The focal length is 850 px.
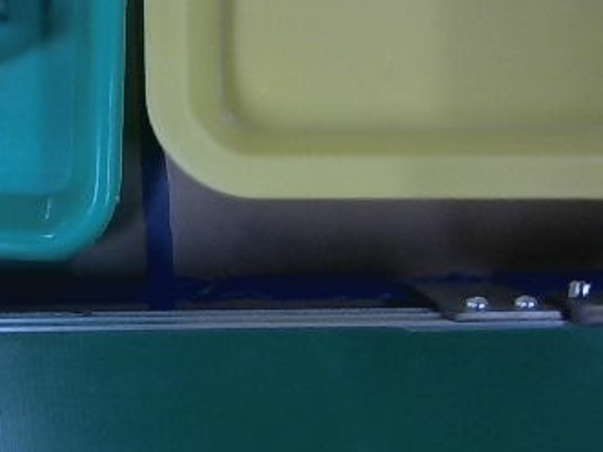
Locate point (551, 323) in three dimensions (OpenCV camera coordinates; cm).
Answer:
(7.2, 2.9, 25.5)

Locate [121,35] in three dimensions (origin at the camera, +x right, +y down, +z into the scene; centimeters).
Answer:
(-5.9, -6.3, 28.0)

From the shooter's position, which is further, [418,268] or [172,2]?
[418,268]

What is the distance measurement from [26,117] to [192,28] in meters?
0.071

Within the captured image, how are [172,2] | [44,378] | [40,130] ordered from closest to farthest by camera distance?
1. [44,378]
2. [172,2]
3. [40,130]

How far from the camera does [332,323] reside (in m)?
0.252

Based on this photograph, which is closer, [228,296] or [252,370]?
[252,370]

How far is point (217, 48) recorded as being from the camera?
0.303 meters

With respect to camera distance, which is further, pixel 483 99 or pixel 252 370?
pixel 483 99

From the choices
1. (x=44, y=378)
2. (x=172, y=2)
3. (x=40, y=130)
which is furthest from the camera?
(x=40, y=130)

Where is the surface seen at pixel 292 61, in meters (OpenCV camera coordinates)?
(-0.004, -0.058, 0.308)

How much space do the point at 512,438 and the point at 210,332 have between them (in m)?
0.096

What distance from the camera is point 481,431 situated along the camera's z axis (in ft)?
0.841

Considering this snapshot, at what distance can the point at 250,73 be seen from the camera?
30.8 cm

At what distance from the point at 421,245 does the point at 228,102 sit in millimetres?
88

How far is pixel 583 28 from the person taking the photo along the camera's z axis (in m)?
0.314

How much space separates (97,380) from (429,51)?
6.42 inches

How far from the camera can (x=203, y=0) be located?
0.955ft

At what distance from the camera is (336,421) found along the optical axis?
254 millimetres

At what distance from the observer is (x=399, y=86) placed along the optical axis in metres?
0.311

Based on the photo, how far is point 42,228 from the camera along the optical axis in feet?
0.940

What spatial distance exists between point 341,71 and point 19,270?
0.139 meters

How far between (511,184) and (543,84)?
0.153 ft
